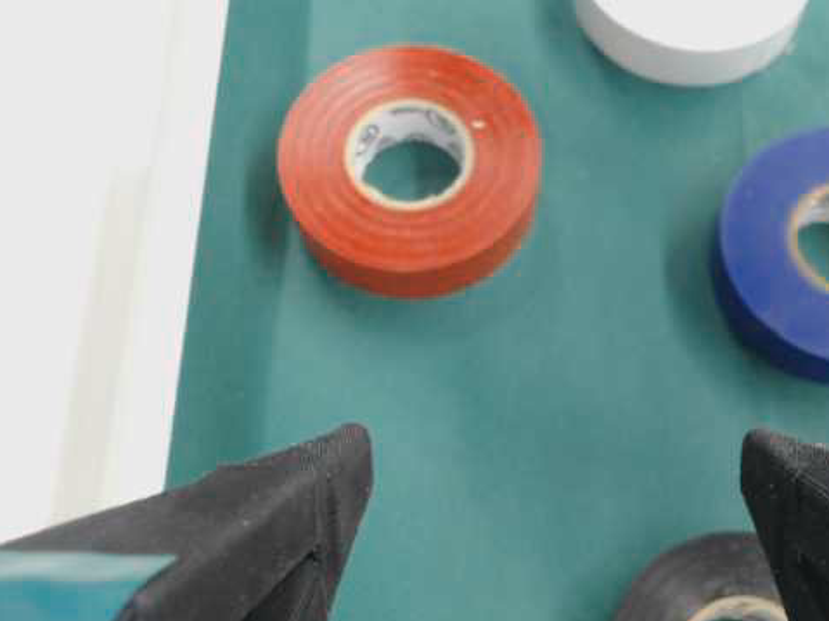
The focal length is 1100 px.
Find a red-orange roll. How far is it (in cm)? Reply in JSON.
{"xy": [388, 96], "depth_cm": 31.7}
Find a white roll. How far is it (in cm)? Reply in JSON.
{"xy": [670, 42], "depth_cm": 32.8}
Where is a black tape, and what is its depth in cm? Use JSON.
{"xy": [719, 566], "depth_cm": 27.8}
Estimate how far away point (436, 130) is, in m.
0.33
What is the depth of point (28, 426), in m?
0.30
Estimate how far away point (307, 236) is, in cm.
30.5
